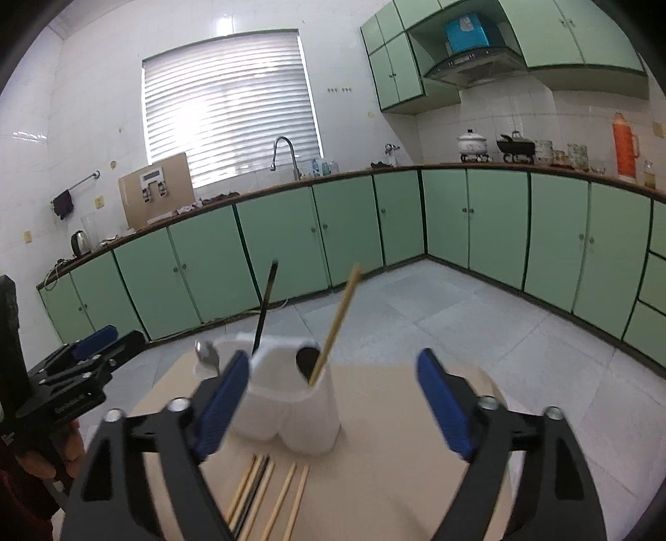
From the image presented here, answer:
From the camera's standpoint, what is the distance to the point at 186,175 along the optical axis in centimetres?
139.1

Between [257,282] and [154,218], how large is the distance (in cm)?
85.8

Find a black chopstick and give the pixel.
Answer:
(264, 308)

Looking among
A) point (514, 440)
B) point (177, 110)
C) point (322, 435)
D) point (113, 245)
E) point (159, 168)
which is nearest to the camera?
point (514, 440)

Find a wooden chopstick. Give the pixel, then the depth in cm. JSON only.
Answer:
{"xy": [337, 325], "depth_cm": 21.5}

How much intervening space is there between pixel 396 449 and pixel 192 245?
1.505m

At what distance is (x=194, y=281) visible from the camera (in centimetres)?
143.2

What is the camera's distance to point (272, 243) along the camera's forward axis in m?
1.539

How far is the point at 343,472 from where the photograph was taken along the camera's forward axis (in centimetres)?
22.6

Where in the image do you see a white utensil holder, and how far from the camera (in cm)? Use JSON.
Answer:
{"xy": [287, 412], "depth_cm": 20.5}

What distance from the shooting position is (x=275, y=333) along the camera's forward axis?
1.424 meters

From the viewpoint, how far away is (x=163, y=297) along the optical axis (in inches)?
54.34

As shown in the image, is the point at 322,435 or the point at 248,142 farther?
the point at 248,142

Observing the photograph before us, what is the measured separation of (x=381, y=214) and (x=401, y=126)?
3.933 feet

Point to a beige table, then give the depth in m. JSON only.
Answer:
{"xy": [375, 479], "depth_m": 0.211}

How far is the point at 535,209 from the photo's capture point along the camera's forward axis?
981mm

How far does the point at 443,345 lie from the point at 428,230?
1138mm

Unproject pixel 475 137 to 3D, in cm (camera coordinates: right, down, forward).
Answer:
(100.0, -102.1, 137.1)

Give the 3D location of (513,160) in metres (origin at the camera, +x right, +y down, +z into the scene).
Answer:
(1.144, -0.781, 1.172)

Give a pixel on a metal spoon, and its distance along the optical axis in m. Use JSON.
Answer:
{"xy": [207, 355], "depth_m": 0.265}

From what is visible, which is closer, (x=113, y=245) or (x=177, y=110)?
(x=113, y=245)

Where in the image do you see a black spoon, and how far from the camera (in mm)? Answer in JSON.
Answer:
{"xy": [307, 358], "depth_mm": 247}

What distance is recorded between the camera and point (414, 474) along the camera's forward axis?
0.674 feet
